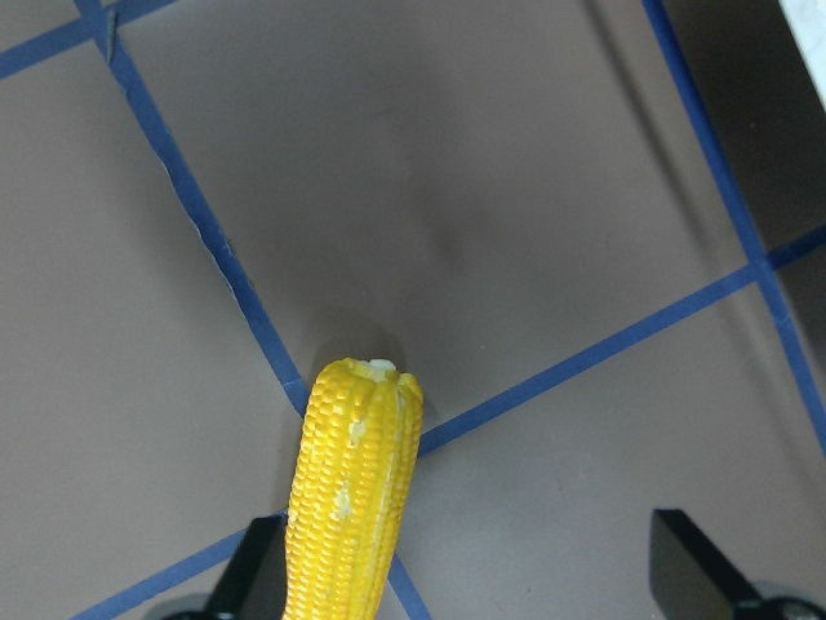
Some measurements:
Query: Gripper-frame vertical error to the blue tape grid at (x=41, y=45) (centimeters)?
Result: up 16.0 cm
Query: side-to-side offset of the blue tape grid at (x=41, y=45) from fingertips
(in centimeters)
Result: left 17.4 cm
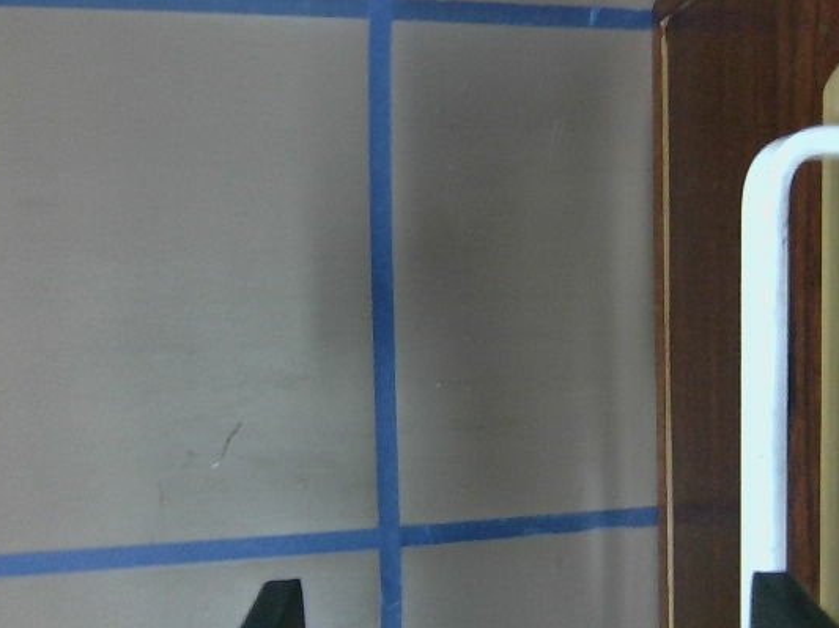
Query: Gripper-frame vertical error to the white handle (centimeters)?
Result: up 9.5 cm
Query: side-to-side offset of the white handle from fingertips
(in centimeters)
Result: right 7.2 cm
